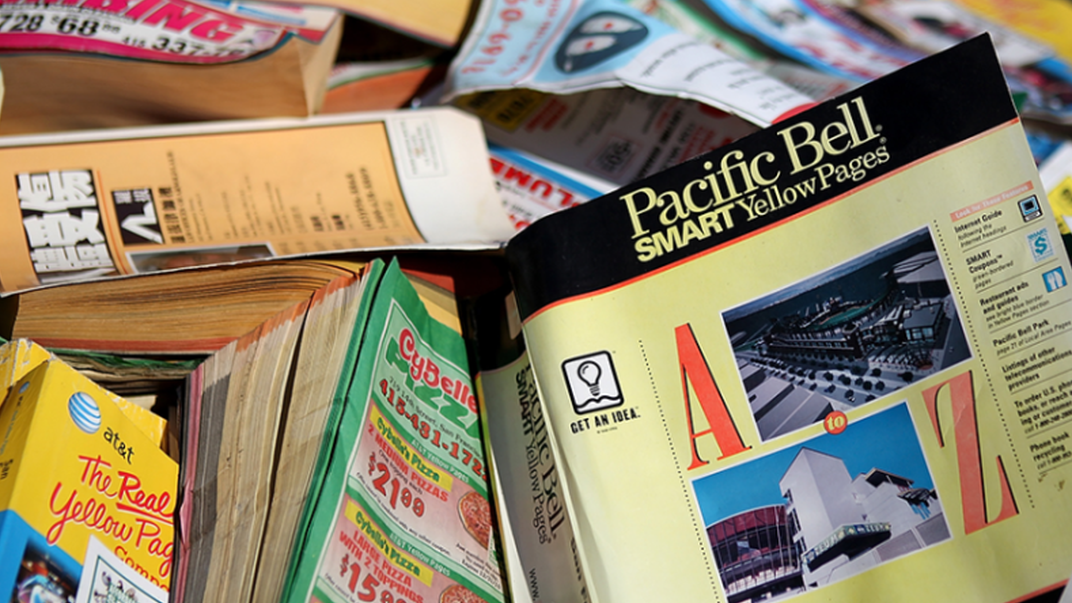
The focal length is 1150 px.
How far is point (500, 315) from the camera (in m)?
0.533
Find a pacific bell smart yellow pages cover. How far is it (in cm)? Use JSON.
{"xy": [833, 444], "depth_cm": 45.2}
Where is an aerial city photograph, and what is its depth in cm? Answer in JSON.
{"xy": [847, 334], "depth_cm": 45.8}
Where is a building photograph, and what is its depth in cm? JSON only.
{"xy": [821, 511], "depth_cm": 44.8}
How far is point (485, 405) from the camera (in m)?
0.518
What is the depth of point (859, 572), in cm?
44.3
